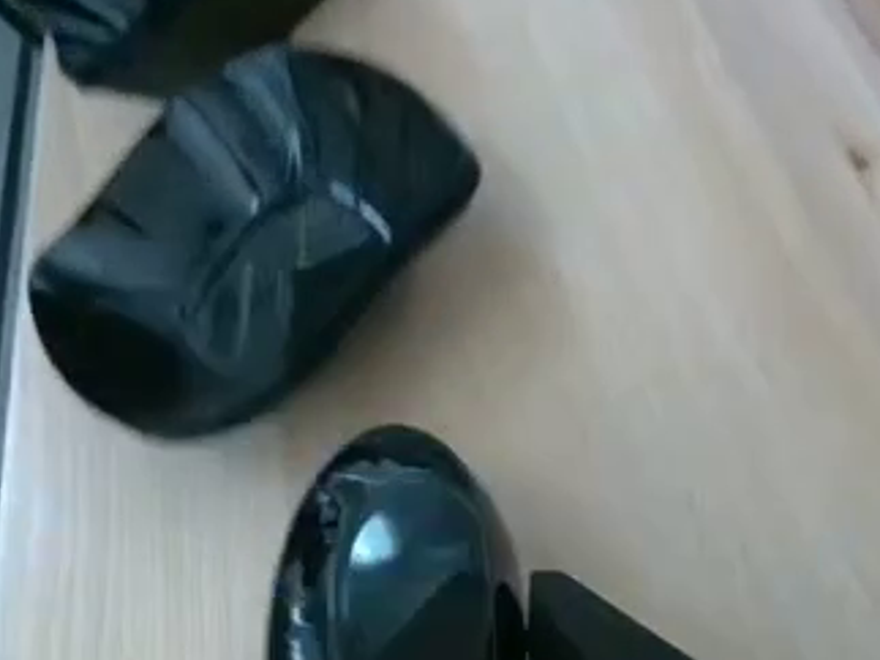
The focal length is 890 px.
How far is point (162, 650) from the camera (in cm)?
17.7
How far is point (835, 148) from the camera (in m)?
0.315
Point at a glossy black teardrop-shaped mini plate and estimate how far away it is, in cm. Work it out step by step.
Pixel: (301, 173)
Edge pixels: (93, 402), (388, 77)
Span in pixels = sqrt((388 - 93)^2 + (402 - 77)^2) = 439 px
True span ≈ 8.5 cm
Distance = focal length * true span / span in pixels = 890 * 8.5 / 439 = 17.2 cm
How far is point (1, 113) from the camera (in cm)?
276.9
